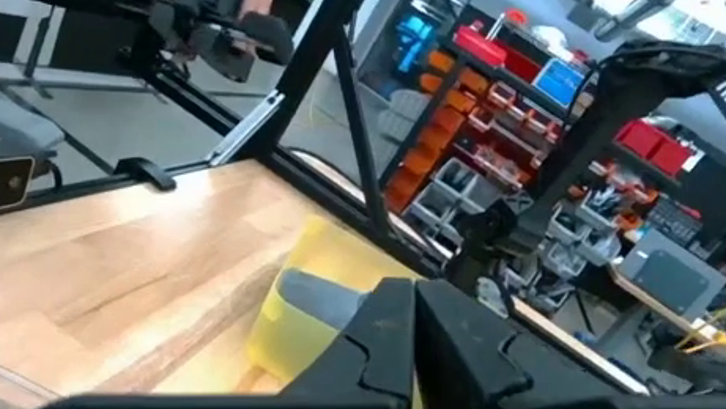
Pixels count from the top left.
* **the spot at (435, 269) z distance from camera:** 71.5 centimetres
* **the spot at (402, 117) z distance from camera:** 238.3 centimetres
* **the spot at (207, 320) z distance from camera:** 40.2 centimetres
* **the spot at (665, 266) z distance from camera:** 187.6 centimetres
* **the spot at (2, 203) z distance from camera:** 37.2 centimetres
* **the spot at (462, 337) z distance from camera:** 7.2 centimetres
